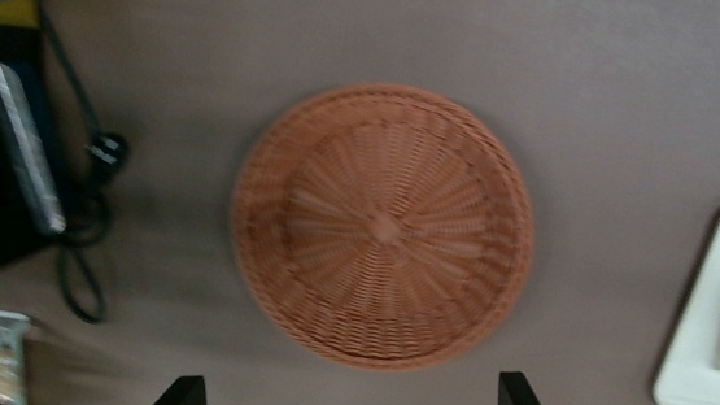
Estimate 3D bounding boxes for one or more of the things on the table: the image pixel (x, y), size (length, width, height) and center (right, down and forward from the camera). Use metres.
brown wicker basket: [380, 226], [0.286, 0.283, 0.054], [0.025, 0.028, 0.517] m

